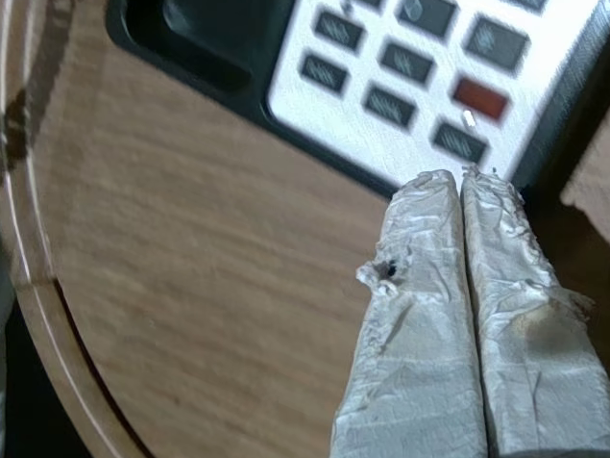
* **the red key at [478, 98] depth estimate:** 15 centimetres.
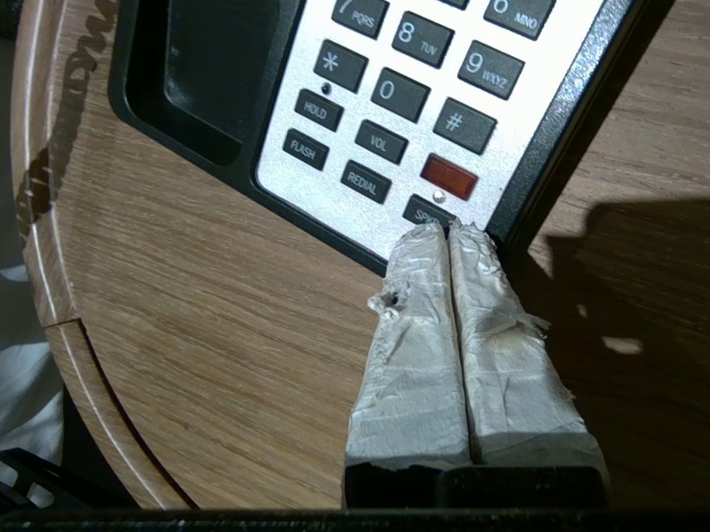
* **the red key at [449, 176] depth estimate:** 12 centimetres.
